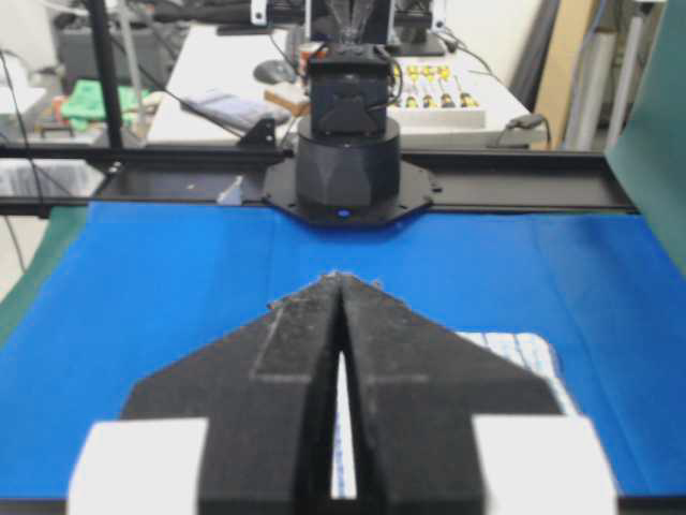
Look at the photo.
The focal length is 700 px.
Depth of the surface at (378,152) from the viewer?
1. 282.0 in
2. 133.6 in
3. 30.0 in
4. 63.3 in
3. 30.0 in
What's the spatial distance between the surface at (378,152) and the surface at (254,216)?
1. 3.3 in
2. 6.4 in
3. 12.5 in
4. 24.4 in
2. 6.4 in
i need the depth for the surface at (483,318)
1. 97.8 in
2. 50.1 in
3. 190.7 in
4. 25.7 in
4. 25.7 in
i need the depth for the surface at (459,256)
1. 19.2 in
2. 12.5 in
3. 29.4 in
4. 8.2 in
3. 29.4 in
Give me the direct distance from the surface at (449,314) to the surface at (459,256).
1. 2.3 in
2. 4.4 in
2. 4.4 in
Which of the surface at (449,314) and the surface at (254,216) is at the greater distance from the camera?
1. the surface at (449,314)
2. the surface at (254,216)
2. the surface at (254,216)
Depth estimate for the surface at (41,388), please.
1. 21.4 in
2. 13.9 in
1. 21.4 in
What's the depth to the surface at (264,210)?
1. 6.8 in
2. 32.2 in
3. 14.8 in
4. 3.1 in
2. 32.2 in
